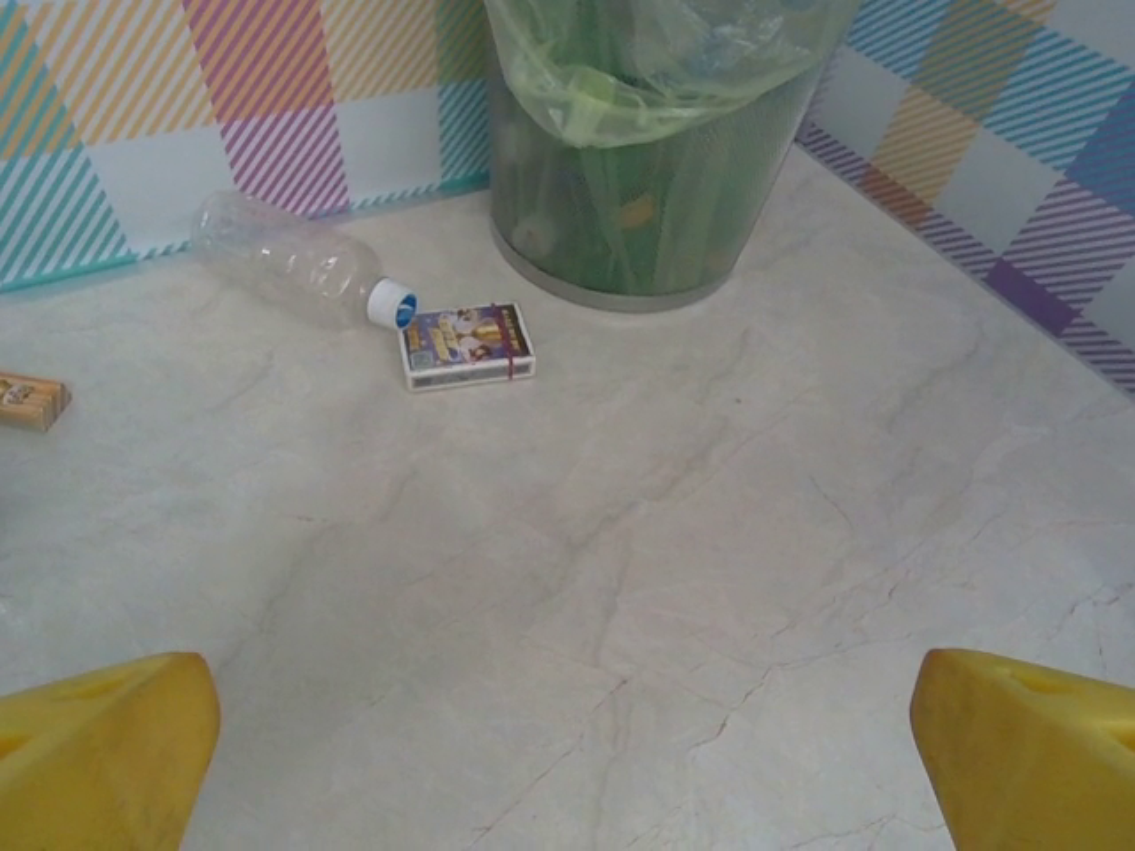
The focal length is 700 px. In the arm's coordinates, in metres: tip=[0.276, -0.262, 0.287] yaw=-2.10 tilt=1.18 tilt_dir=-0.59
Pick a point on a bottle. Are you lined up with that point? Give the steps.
Bottle: at (291, 265)
Spot straight below the gripper: below the image
Offset right in the image ≈ -0.150 m
Offset up in the image ≈ 0.349 m
Image right, in the arm's axes = (cos(yaw), sin(yaw)) = (cos(-2.10), sin(-2.10)) = (-0.505, -0.863)
Image up, in the arm's axes = (-sin(yaw), cos(yaw)) = (0.863, -0.505)
Move = offset right · image right + offset up · image up = -0.150 · (-0.505, -0.863) + 0.349 · (0.863, -0.505) = (0.377, -0.047) m
Goal = tip + move = (0.276, -0.262) + (0.377, -0.047) = (0.653, -0.309) m
Length of the move = √(0.377² + (-0.047)²) = 0.380 m
Lined up (within 0.02 m)? 0.380 ≥ 0.02, so no
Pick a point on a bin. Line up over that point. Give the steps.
Bin: at (639, 160)
Spot straight below the gripper: below the image
Offset right in the image ≈ 0.067 m
Offset up in the image ≈ 0.372 m
Image right, in the arm's axes = (cos(yaw), sin(yaw)) = (cos(-2.10), sin(-2.10)) = (-0.505, -0.863)
Image up, in the arm's axes = (-sin(yaw), cos(yaw)) = (0.863, -0.505)
Move = offset right · image right + offset up · image up = 0.067 · (-0.505, -0.863) + 0.372 · (0.863, -0.505) = (0.287, -0.246) m
Goal = tip + move = (0.276, -0.262) + (0.287, -0.246) = (0.563, -0.508) m
Length of the move = √(0.287² + (-0.246)²) = 0.378 m
Lined up already (within 0.02 m)? 0.378 ≥ 0.02, so no
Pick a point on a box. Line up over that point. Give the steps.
Box: at (463, 344)
Spot straight below the gripper: below the image
Offset right in the image ≈ -0.034 m
Offset up in the image ≈ 0.321 m
Image right, in the arm's axes = (cos(yaw), sin(yaw)) = (cos(-2.10), sin(-2.10)) = (-0.505, -0.863)
Image up, in the arm's axes = (-sin(yaw), cos(yaw)) = (0.863, -0.505)
Move = offset right · image right + offset up · image up = -0.034 · (-0.505, -0.863) + 0.321 · (0.863, -0.505) = (0.294, -0.133) m
Goal = tip + move = (0.276, -0.262) + (0.294, -0.133) = (0.570, -0.395) m
Length of the move = √(0.294² + (-0.133)²) = 0.323 m
Lined up already (within 0.02 m)? 0.323 ≥ 0.02, so no
